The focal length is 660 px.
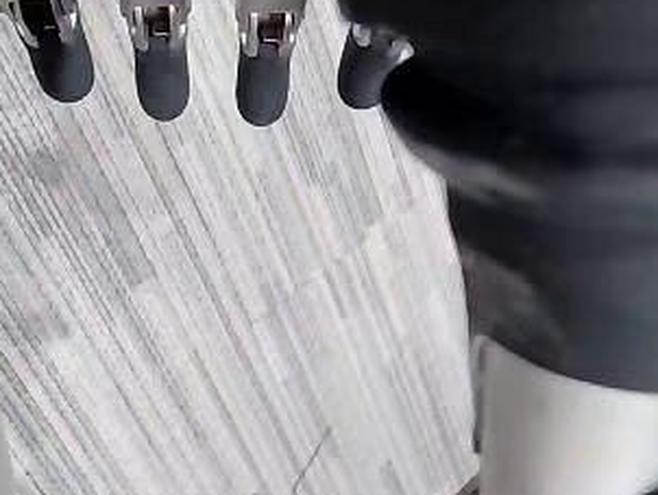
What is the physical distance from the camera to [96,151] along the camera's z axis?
24.54 inches

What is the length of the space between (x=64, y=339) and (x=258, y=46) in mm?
541

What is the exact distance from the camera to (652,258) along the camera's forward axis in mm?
70

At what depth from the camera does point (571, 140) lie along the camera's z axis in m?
0.064

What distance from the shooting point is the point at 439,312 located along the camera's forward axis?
3.191 ft

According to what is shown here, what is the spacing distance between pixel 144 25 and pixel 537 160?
11.7 cm

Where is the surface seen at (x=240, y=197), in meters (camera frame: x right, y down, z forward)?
(-0.100, -0.057, 0.737)

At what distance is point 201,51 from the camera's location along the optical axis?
0.683 meters

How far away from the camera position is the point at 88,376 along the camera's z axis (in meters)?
0.648

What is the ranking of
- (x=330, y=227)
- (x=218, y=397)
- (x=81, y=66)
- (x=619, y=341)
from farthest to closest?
(x=330, y=227)
(x=218, y=397)
(x=81, y=66)
(x=619, y=341)

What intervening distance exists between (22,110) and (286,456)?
51.6 centimetres

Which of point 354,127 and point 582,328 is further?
point 354,127

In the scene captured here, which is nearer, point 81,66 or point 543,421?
point 543,421

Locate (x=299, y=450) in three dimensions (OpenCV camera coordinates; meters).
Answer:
(-0.039, 0.259, 0.839)

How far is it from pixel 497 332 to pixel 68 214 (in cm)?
59.4

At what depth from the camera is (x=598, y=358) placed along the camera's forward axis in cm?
8.1

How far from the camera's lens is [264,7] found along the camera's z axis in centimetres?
15.2

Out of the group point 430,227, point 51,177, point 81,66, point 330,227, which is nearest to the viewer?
point 81,66

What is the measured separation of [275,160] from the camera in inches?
30.00

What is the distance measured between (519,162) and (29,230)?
60.3 cm

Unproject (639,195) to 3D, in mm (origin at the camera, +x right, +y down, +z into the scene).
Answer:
(28, -5, 65)

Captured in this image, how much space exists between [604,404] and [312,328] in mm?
750

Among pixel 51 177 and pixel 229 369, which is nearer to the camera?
pixel 51 177
